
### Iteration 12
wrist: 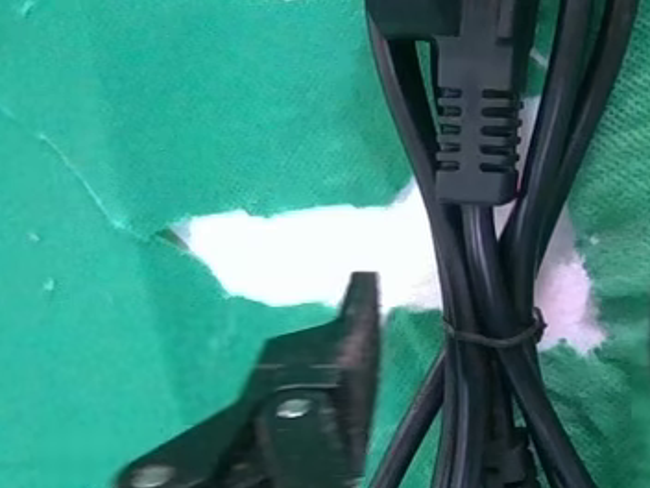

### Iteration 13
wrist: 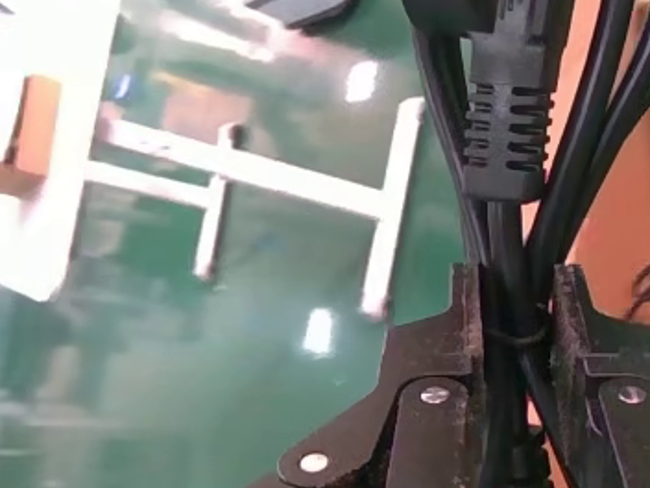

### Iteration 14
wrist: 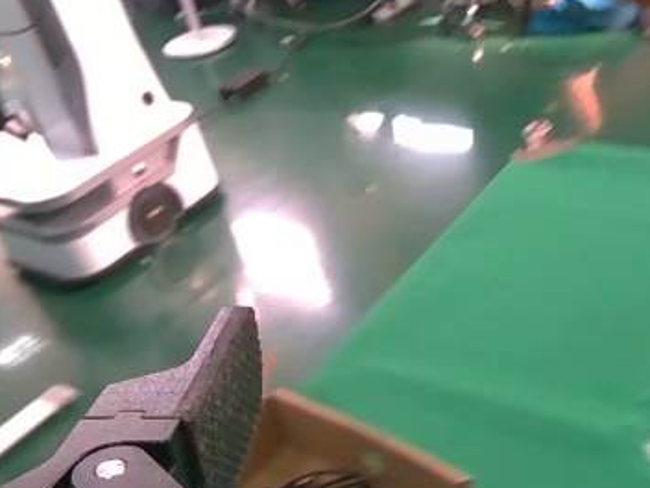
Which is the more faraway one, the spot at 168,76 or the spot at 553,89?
the spot at 168,76
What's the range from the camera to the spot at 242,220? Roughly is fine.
around 2.29 meters
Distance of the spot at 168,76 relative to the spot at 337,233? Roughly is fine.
around 1.56 meters
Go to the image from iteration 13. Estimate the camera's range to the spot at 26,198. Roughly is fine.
around 1.33 meters
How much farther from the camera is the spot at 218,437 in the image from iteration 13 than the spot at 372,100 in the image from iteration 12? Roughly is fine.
1.96 meters
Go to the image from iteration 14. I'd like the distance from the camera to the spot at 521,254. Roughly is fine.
around 0.69 meters
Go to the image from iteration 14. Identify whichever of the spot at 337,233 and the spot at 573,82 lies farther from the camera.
the spot at 573,82
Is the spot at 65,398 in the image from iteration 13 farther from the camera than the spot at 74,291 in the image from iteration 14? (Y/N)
Y
